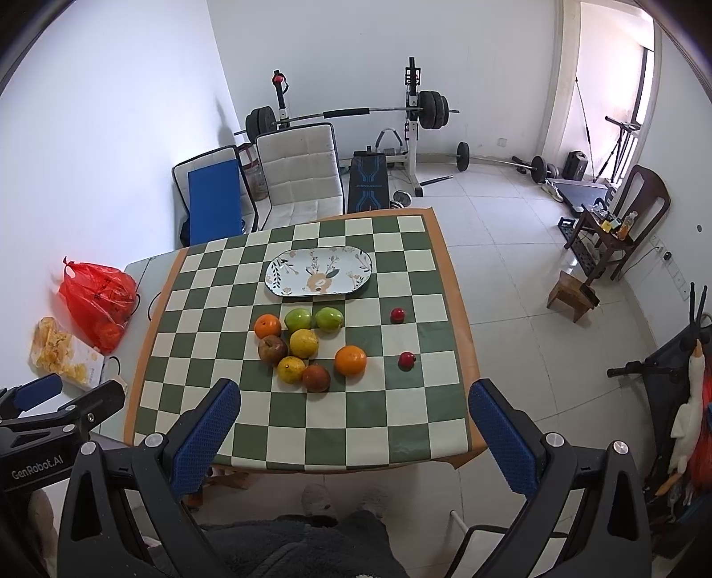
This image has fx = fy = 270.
Measure how far pixel (527, 315) and pixel (374, 75) are from each other. Use cm. Digits only.
Answer: 215
So how far away from us is pixel (527, 315) in this picture (cm)? Digits only.
Answer: 138
distance from camera to pixel (374, 75) (cm)? Digits only.
Answer: 168
Is pixel (236, 168) or pixel (504, 135) the nearer one?
Answer: pixel (236, 168)
I want to know how far pixel (571, 197) is from pixel (236, 168). Use cm. Digits only.
Answer: 285
